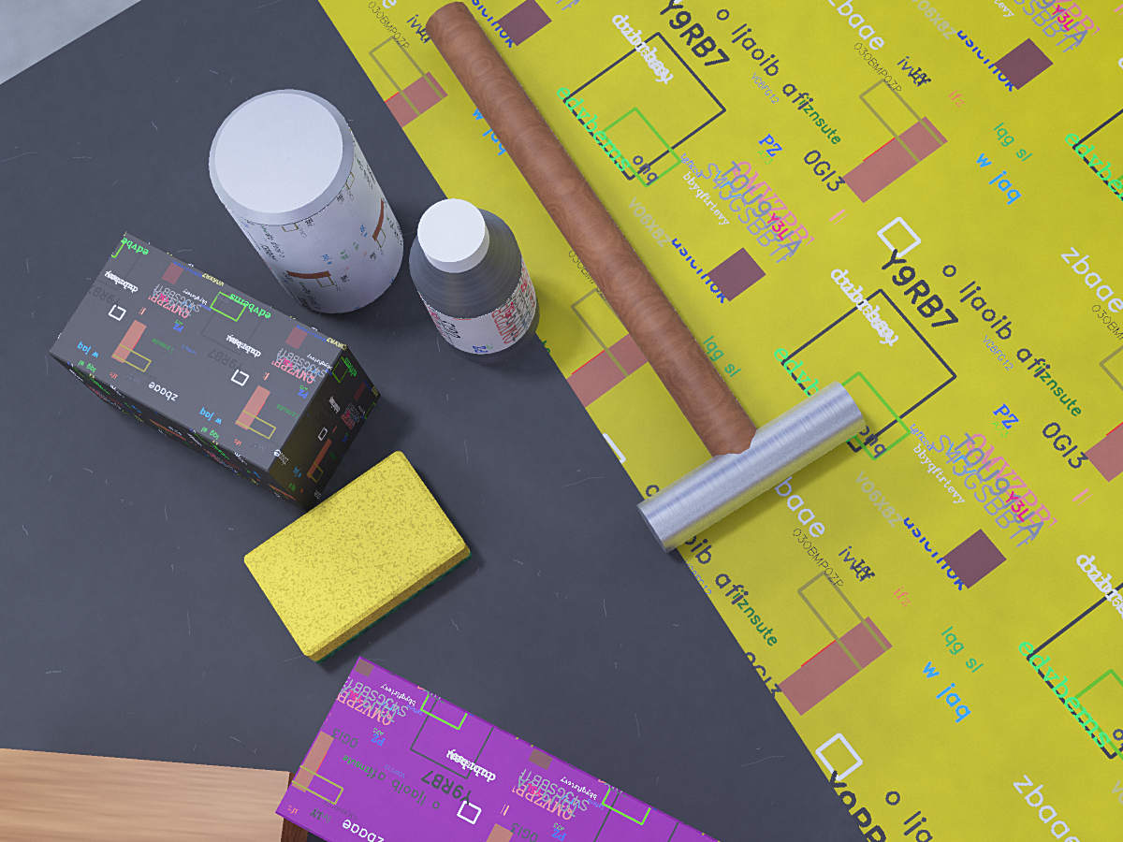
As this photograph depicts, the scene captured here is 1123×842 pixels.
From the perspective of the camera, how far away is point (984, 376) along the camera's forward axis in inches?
35.50

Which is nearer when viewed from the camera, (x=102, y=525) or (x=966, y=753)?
(x=966, y=753)

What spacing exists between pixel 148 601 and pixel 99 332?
0.135m

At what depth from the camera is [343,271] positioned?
899 millimetres

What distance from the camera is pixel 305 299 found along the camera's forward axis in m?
0.932

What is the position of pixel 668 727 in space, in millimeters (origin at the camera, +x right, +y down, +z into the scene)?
(49, 140, 870)

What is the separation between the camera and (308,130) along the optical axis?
33.21 inches

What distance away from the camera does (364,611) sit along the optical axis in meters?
0.878

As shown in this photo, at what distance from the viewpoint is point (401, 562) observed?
882 mm

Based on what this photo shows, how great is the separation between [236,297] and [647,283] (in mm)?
194

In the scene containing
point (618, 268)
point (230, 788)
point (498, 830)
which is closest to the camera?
point (498, 830)

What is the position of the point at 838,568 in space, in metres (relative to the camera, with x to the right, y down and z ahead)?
(0.129, 0.069, 0.883)

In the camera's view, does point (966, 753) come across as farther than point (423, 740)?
Yes

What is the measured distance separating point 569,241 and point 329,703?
25.0 centimetres

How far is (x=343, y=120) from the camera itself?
2.779 ft

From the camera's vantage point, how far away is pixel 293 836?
2.793 feet

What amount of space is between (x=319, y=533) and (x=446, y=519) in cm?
6.0
